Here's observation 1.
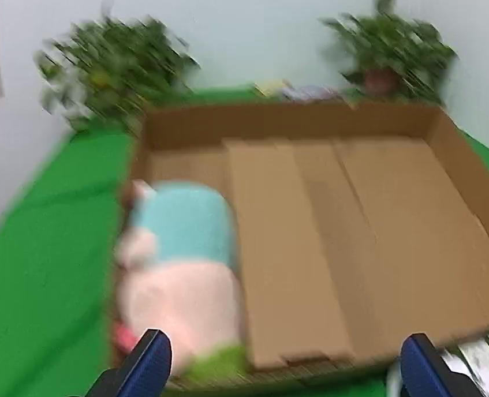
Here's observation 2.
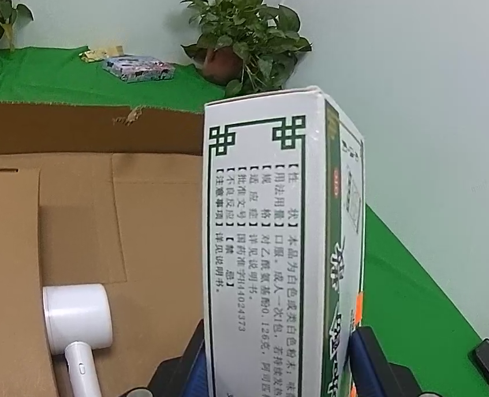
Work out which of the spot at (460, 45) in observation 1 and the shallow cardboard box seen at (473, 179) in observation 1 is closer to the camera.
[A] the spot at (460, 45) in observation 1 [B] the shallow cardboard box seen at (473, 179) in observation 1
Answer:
B
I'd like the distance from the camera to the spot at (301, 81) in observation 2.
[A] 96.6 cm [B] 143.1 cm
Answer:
A
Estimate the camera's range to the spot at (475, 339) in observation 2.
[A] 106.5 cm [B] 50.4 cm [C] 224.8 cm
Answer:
B
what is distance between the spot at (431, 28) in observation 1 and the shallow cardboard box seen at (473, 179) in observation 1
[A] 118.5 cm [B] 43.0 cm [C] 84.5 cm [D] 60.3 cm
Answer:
C
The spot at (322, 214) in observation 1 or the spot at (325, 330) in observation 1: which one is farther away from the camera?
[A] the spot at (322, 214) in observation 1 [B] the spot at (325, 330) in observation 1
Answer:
A
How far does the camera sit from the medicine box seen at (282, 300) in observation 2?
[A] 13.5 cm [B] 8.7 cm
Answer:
B
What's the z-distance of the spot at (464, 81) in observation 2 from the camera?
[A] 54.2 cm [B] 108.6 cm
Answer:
A
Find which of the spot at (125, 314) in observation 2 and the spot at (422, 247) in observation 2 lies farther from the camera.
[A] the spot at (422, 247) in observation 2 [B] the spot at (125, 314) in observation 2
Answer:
A
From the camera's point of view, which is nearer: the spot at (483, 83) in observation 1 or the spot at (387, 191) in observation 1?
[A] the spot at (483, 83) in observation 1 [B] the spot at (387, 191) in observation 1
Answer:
B
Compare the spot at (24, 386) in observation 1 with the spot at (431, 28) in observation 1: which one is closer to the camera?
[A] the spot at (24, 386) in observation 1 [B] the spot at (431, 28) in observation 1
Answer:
A
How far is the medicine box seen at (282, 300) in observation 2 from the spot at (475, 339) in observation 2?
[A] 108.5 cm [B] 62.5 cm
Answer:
B
